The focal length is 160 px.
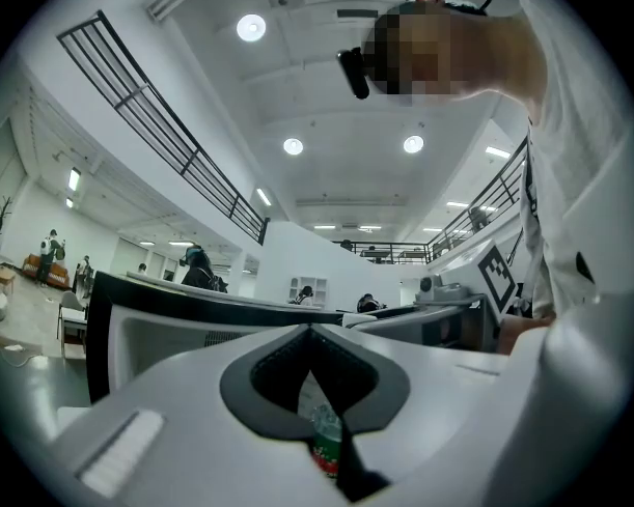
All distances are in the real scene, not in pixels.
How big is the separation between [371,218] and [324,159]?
3981 mm

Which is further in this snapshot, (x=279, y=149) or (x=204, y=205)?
(x=279, y=149)

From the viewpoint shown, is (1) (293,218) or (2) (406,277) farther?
(1) (293,218)

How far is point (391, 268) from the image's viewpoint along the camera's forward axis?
13.557 ft

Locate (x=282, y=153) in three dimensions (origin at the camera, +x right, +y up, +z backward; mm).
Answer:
(-1145, 3418, -4668)

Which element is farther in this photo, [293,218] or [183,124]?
[293,218]

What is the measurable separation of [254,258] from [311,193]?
3.799 metres

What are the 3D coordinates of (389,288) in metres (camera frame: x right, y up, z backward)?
(1.928, -0.944, -3.915)

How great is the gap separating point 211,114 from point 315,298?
5100 mm

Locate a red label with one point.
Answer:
(329, 465)

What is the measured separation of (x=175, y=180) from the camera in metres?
1.747

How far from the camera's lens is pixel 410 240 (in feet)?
27.433

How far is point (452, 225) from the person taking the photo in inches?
181.09

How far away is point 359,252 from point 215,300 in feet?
21.022

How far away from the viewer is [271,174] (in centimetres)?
499.3

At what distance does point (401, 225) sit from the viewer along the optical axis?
7.676 metres

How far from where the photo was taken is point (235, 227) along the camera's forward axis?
11.315ft

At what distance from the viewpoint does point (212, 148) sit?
8.345 ft
